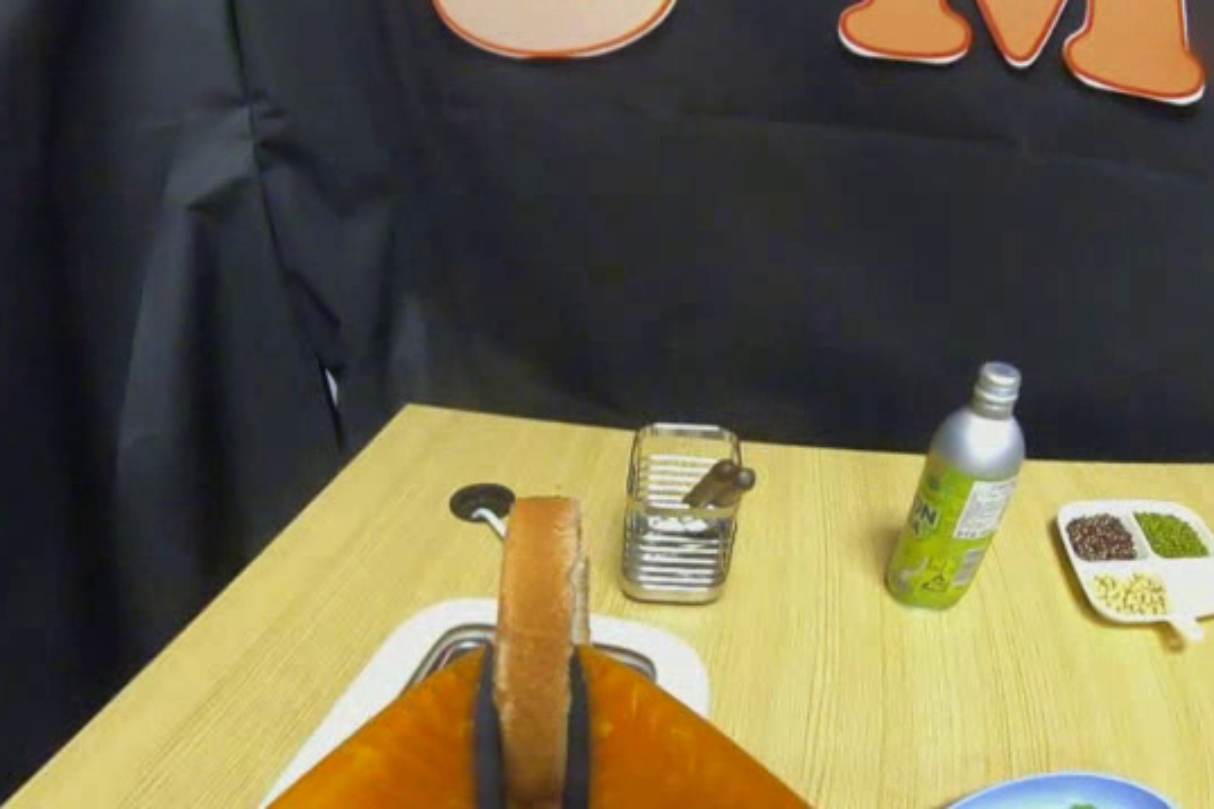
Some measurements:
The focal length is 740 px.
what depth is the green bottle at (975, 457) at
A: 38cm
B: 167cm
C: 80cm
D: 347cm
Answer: A
